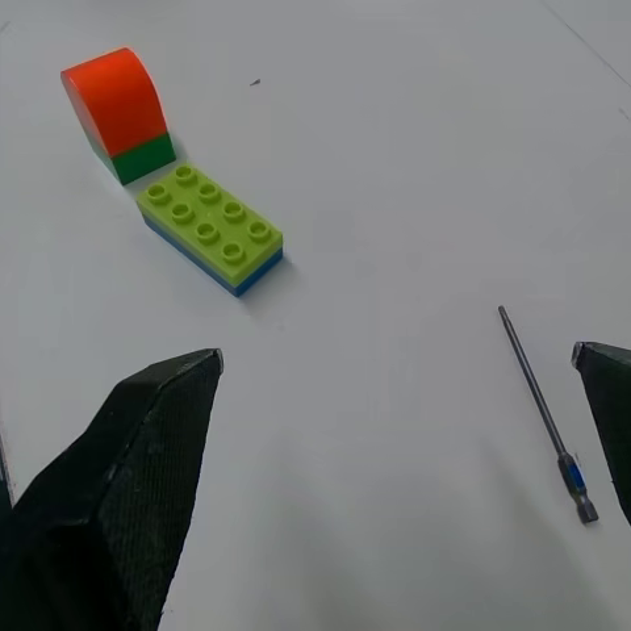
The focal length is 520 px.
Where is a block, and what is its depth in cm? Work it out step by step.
Pixel: (228, 239)
Edges: (157, 181), (266, 270)
Span in pixels = sqrt((266 - 157)**2 + (270 - 181)**2) = 141 px
Physical span ~ 6.3 cm
Distance from the camera = focal length * physical span / span in pixels = 520 * 6.3 / 141 = 23.2 cm
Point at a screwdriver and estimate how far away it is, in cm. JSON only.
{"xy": [569, 469], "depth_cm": 20.6}
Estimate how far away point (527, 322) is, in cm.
24.4
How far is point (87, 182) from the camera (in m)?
0.257
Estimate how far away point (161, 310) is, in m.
0.228
